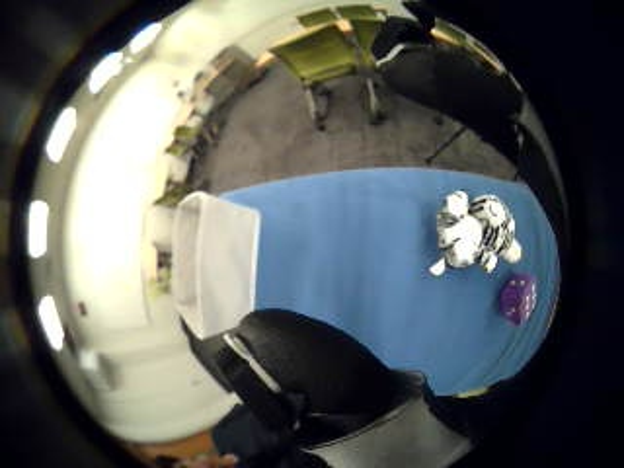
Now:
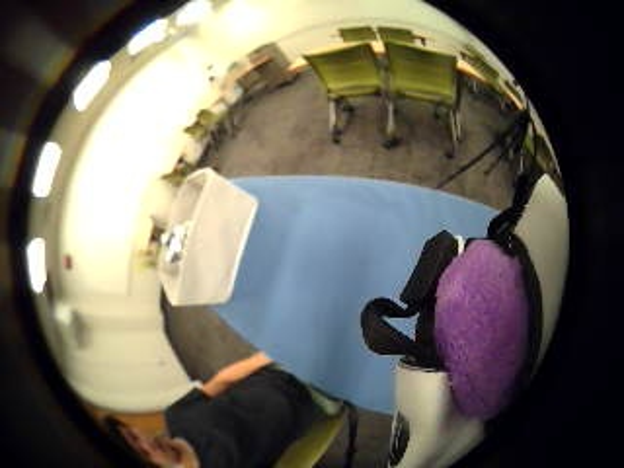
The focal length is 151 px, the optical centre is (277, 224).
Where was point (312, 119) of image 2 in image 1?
[291, 111]
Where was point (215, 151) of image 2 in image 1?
[200, 165]
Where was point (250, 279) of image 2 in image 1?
[270, 295]
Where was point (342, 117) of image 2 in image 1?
[321, 103]
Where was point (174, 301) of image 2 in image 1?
[199, 333]
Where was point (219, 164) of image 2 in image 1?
[207, 177]
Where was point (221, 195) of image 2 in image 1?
[220, 217]
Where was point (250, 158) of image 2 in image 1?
[238, 164]
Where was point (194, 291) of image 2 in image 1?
[217, 322]
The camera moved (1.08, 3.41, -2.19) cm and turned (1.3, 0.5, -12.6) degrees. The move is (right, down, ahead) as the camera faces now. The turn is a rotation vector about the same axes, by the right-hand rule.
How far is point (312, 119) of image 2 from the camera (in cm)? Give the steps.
Match in image 1: (291, 111)
Lens distortion: too large to triangulate
Depth by eye ≈ 148.0 cm
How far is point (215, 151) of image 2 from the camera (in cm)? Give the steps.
Match in image 1: (200, 165)
Lens distortion: too large to triangulate
Depth by eye ≈ 251.5 cm
